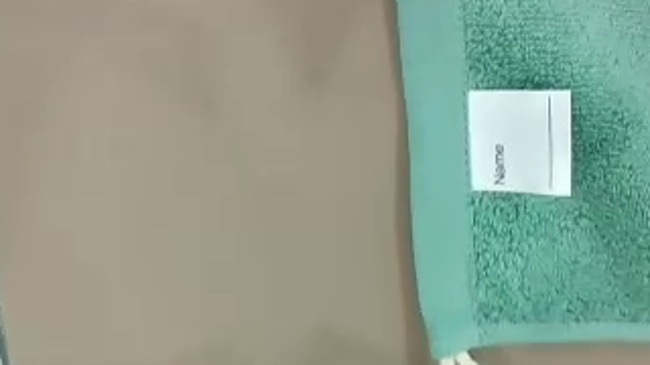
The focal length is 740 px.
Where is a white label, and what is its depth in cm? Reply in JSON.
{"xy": [521, 128], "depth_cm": 21.6}
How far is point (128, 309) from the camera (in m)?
0.24
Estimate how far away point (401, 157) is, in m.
0.22
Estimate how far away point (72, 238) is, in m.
0.23
